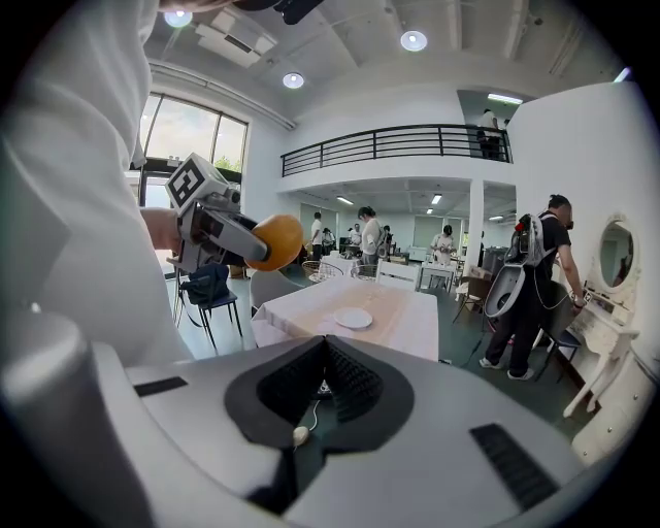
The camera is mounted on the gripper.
### Which lies at the greater depth: the spot at (264,193) or the held food? Write missing for anything that's not in the picture.
I think the spot at (264,193).

### The spot at (311,194) — depth?
Close to 5.9 m.

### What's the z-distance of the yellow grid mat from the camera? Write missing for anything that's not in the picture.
missing

